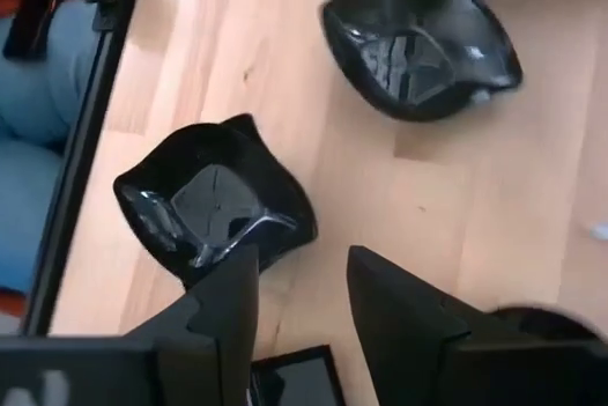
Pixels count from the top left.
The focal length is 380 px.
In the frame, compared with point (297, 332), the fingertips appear higher.
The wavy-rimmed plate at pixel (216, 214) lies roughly 11 centimeters from the fingertips.
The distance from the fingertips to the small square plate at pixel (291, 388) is 15 centimeters.
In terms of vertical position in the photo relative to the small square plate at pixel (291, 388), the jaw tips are further up.
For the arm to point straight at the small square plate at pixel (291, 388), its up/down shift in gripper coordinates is 13 centimeters down.
